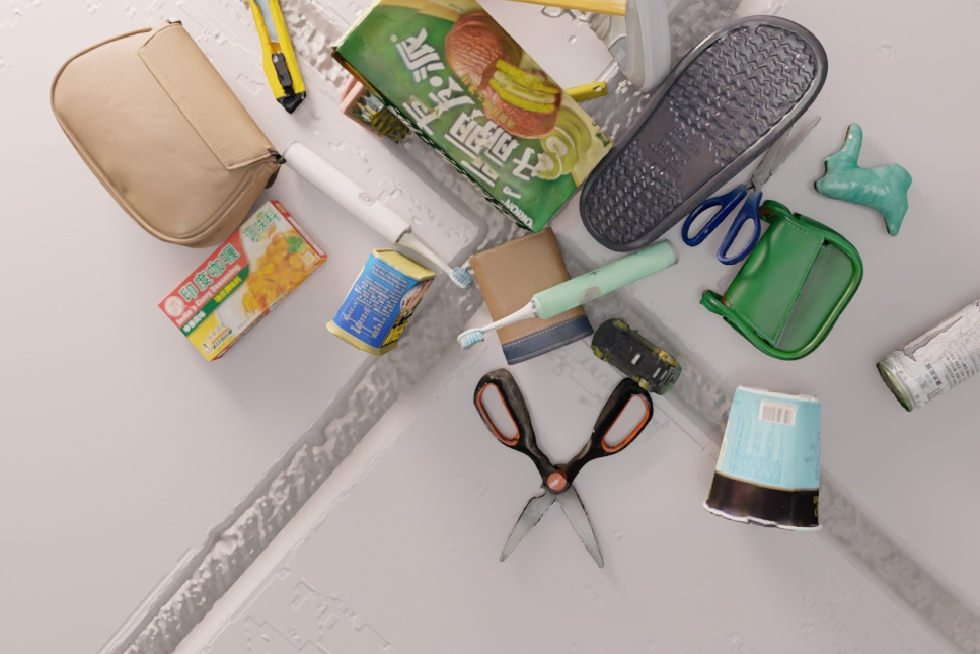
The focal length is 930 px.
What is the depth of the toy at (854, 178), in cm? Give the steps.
Opposite edges: (825, 159), (908, 208)
Real span: about 9.0 cm
Apparent span = sqrt((908 - 825)^2 + (208 - 159)^2) = 96 px
Distance from the camera = focal length * real span / apparent span = 930 * 9.0 / 96 = 87.2 cm
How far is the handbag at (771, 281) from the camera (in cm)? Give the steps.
Opposite edges: (825, 225), (748, 342)
Real span: about 13.1 cm
Apparent span = sqrt((825 - 748)^2 + (342 - 225)^2) = 140 px
Distance from the camera = focal length * real span / apparent span = 930 * 13.1 / 140 = 87.0 cm
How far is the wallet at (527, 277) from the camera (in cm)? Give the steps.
Opposite edges: (509, 240), (552, 350)
Real span: about 11.5 cm
Apparent span = sqrt((552 - 509)^2 + (350 - 240)^2) = 118 px
Distance from the camera = focal length * real span / apparent span = 930 * 11.5 / 118 = 90.6 cm
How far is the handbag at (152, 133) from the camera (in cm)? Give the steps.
Opposite edges: (96, 44), (237, 227)
Real span: about 21.8 cm
Apparent span = sqrt((237 - 96)^2 + (227 - 44)^2) = 231 px
Distance from the camera = focal length * real span / apparent span = 930 * 21.8 / 231 = 87.8 cm
